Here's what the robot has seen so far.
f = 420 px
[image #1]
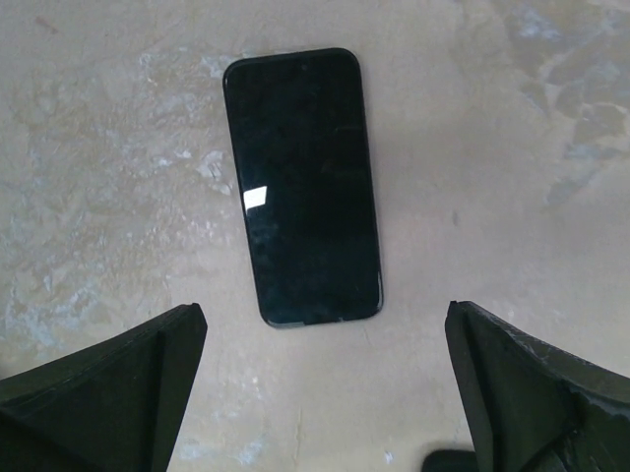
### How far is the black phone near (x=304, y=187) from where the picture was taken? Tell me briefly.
About 22.9 cm from the camera.

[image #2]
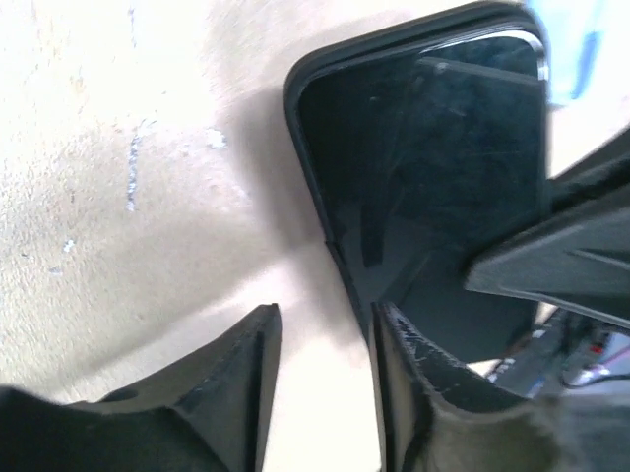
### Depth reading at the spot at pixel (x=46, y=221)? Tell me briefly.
Its depth is about 12.1 cm.

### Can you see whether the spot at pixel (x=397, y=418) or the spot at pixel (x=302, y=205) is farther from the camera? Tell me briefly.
It's the spot at pixel (x=302, y=205).

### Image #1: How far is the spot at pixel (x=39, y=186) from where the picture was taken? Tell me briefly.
Its depth is about 24.5 cm.

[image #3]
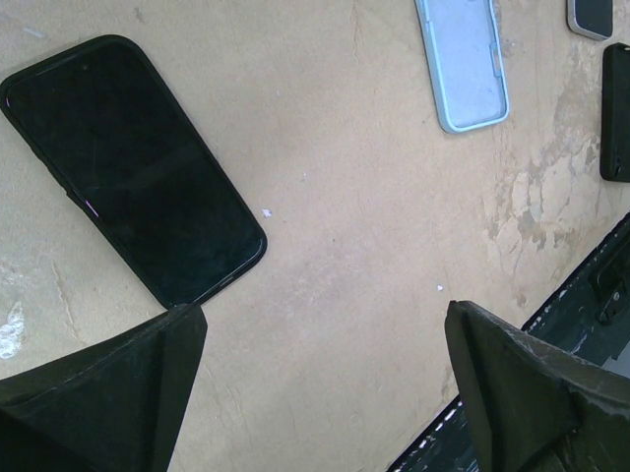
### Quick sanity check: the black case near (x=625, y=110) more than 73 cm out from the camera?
No.

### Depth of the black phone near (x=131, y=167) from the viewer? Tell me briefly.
About 24.2 cm.

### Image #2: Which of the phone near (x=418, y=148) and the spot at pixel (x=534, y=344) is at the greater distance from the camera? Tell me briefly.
The spot at pixel (x=534, y=344) is deeper.

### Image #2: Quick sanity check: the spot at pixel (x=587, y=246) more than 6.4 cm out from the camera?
Yes.

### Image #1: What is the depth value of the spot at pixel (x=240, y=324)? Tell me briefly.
25.2 cm, roughly.

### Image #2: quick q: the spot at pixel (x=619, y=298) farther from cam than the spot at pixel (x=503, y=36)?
Yes.

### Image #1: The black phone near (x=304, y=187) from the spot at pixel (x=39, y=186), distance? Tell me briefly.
14.7 cm or so.

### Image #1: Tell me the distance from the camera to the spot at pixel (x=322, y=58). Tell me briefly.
About 21.5 cm from the camera.

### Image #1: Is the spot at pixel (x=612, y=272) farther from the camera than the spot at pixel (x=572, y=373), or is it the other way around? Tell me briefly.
The spot at pixel (x=612, y=272), it's more distant.

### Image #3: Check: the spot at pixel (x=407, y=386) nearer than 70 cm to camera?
Yes.

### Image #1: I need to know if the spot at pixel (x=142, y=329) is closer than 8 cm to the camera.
No.

